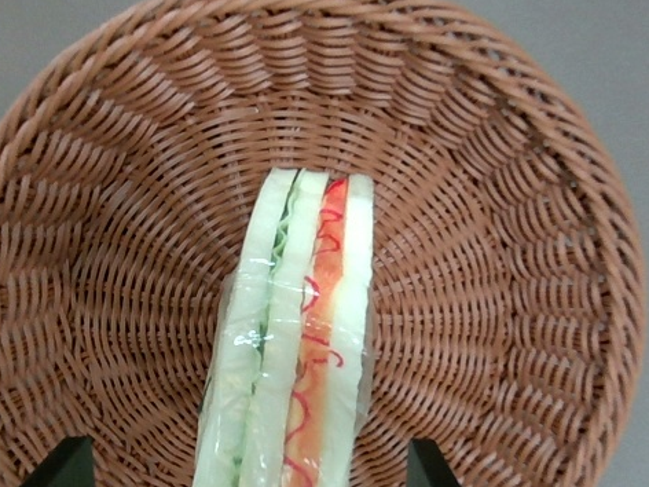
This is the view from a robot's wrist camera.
| distance camera to pixel (124, 311) | 0.26 meters. |
| basket pixel | (83, 285) |
| pixel (183, 260) camera range | 0.25 meters. |
